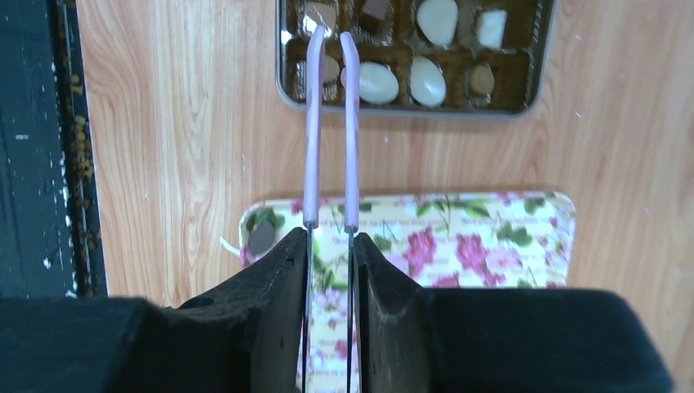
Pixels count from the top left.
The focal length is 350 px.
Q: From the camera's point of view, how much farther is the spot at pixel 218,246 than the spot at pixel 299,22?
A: ~1.9 inches
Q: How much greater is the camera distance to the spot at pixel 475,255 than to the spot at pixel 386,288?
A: ~9.5 inches
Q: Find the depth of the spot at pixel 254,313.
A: ~2.7 inches
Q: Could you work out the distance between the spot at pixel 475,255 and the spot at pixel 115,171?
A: ~12.6 inches
